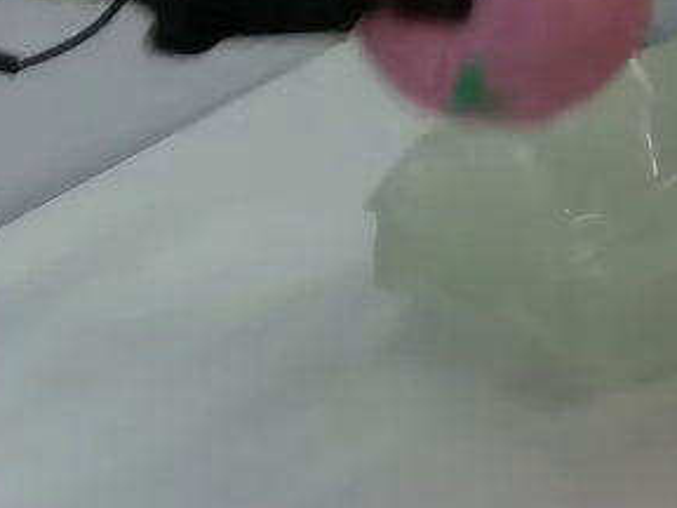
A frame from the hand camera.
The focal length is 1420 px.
Query: So how far away from us is the surface at (x=297, y=90) in this picture? Roughly is fine.
Result: 90 centimeters.
Query: Between the surface at (x=200, y=473) and the surface at (x=222, y=356), which is nearer the lens?
Result: The surface at (x=200, y=473).
Query: Camera distance of the surface at (x=391, y=135)? Roughly is fine.
Result: 78 centimeters.
Query: Based on this photo, what's the distance between the surface at (x=546, y=325) and the surface at (x=316, y=492)? Roughly is fine.
Result: 10 centimeters.
Query: Give the depth of the surface at (x=546, y=325) relative to the camera. Roughly is fine.
Result: 52 centimeters.
Query: Length of the straight line joining the surface at (x=407, y=365) and the surface at (x=222, y=356)? Roughly is fine.
Result: 10 centimeters.
